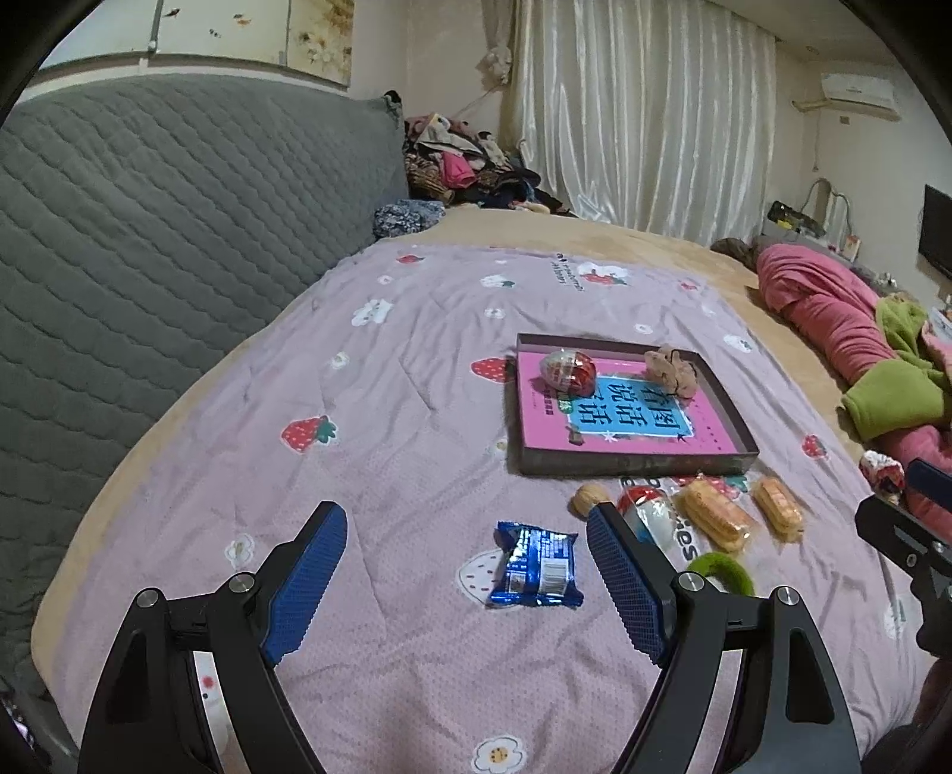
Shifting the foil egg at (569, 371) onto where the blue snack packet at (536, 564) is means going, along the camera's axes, 72 millimeters left, 167 millimeters down and 181 millimeters back.
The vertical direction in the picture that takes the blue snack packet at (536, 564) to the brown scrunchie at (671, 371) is up.
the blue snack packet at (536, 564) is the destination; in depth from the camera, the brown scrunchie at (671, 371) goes closer
